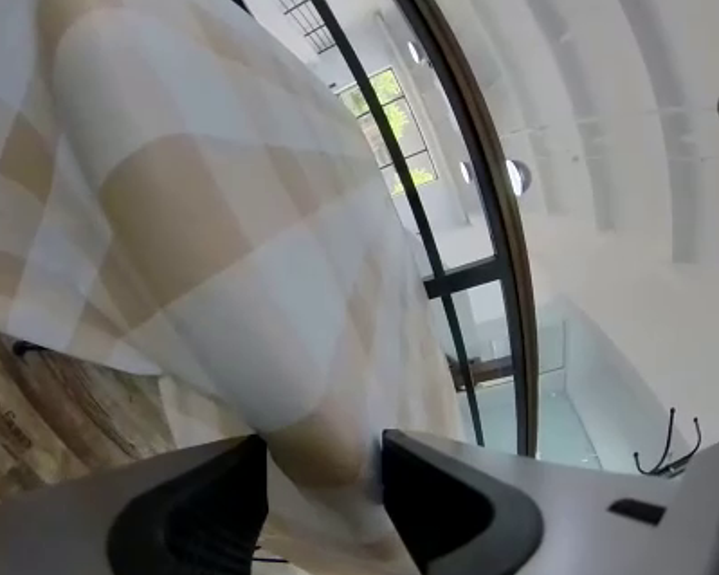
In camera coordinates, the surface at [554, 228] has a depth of 4072 mm.
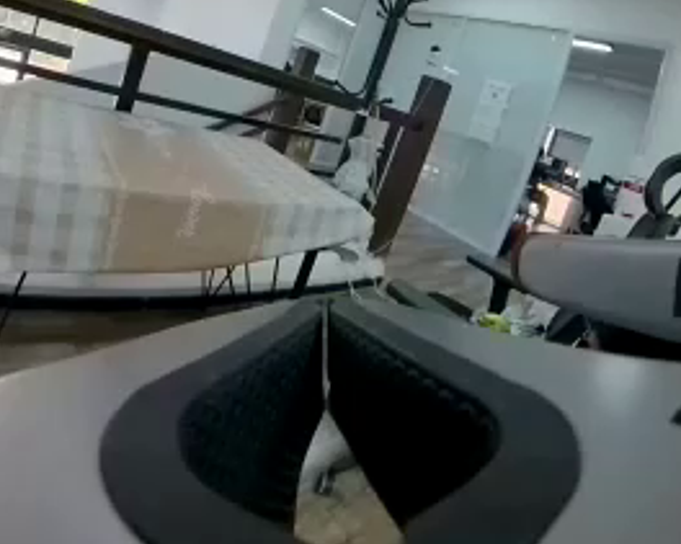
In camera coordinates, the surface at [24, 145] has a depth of 574 mm.
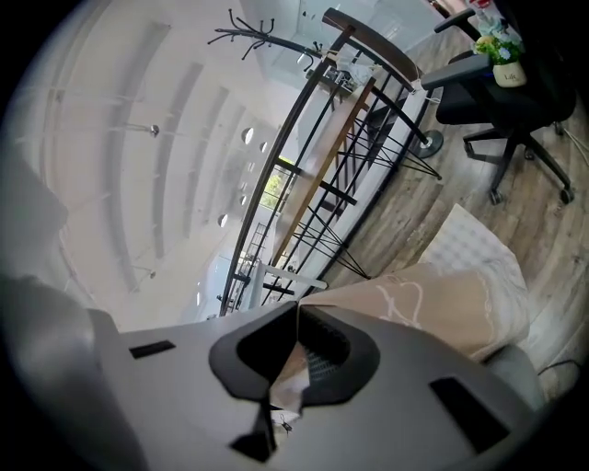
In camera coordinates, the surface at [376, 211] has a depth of 1125 mm.
